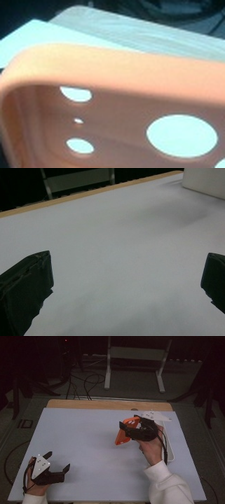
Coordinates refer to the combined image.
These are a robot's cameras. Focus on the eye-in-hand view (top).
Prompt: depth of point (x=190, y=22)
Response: 168.3cm.

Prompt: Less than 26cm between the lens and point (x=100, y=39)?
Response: No.

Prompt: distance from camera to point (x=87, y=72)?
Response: 6.6cm.

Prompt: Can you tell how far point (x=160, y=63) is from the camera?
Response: 6.7cm.

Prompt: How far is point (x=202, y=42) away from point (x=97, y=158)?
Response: 46.4cm.

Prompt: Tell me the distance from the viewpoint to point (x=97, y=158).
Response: 8.8cm.

